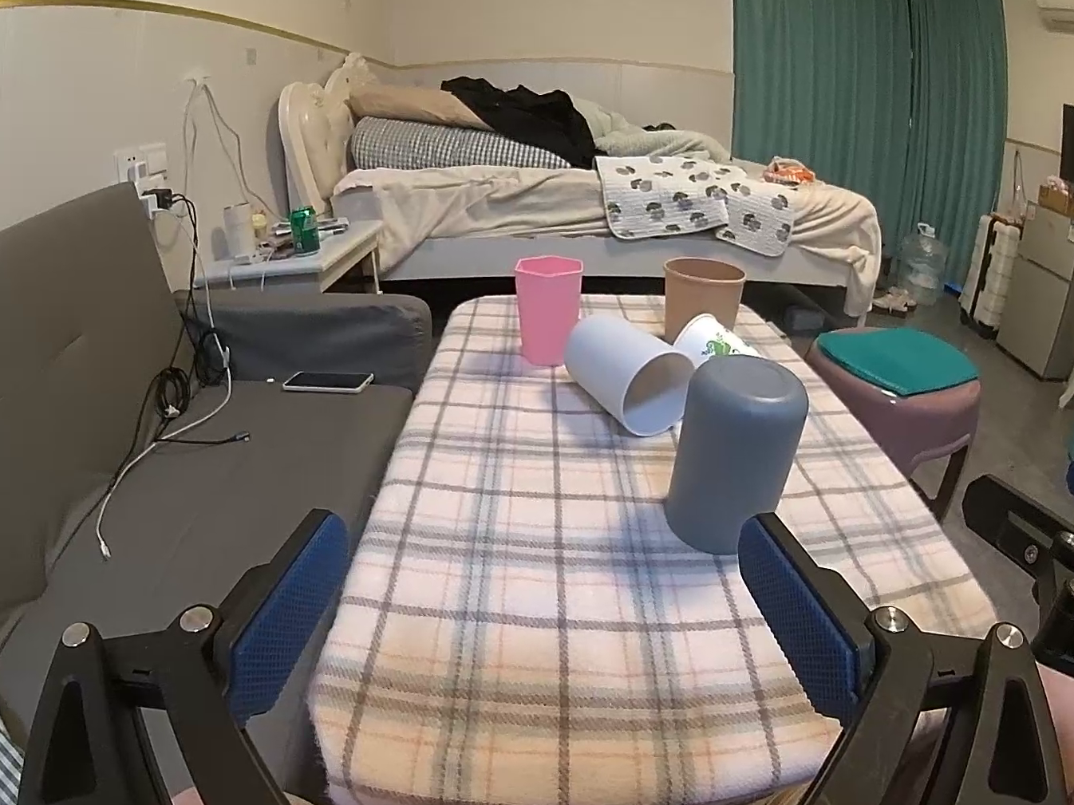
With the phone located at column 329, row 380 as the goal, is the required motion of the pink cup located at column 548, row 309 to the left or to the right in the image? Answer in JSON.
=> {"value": "left"}
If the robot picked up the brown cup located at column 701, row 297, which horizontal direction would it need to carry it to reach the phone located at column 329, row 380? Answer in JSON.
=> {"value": "left"}
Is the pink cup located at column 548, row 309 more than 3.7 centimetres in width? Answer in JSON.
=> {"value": true}
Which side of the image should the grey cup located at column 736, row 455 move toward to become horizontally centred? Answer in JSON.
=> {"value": "left"}
